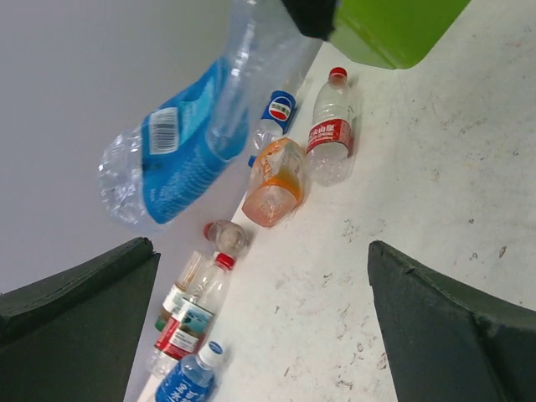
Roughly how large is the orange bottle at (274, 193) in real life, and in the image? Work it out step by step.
Physical span ≈ 15.7 cm
Edges: (266, 226), (288, 139)
Apparent span = √((288 − 266)² + (226 − 139)²) = 90 px
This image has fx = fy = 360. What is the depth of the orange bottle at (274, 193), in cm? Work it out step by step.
Depth = focal length × physical span / apparent span = 360 × 15.7 / 90 = 62.8 cm
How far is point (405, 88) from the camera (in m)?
0.526
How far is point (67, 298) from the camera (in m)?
0.087
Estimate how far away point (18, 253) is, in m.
0.600
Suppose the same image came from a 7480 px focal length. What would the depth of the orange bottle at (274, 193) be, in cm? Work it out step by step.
Depth = focal length × physical span / apparent span = 7480 × 15.7 / 90 = 1304.8 cm
